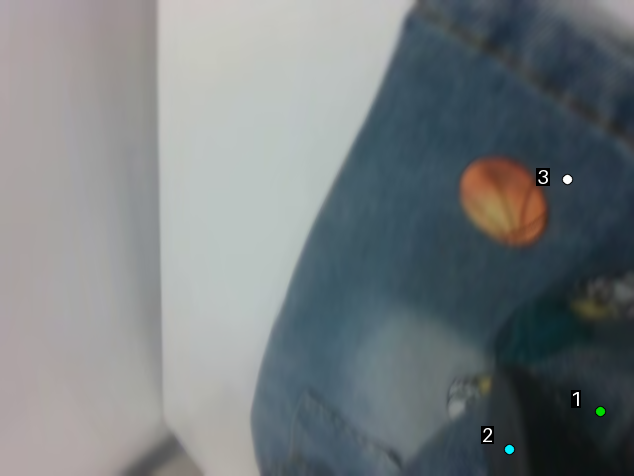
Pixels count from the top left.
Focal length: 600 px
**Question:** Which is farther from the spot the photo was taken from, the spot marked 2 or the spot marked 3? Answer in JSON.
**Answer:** {"answer": "spot marked 3"}

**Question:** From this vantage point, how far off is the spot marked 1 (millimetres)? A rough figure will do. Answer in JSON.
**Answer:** {"answer_mm": 113}

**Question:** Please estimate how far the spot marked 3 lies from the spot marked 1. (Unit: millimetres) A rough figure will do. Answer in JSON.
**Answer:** {"answer_mm": 48}

